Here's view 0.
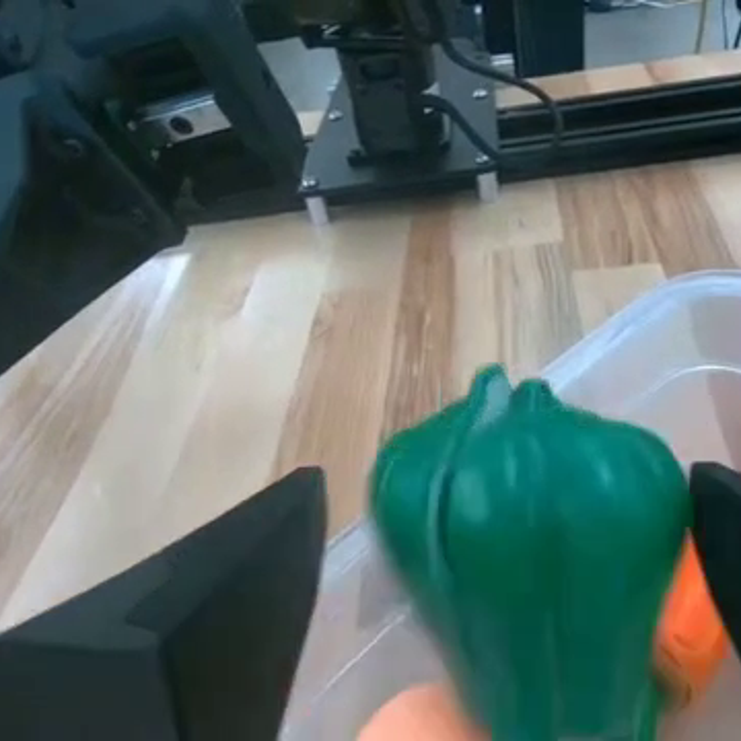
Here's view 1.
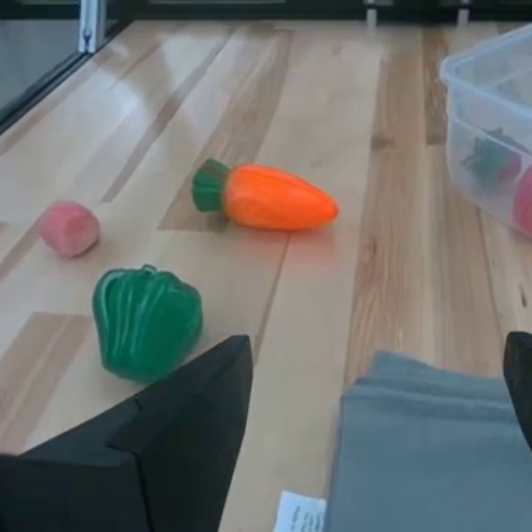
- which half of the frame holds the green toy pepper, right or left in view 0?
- Right.
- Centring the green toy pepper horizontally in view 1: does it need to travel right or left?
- Right.
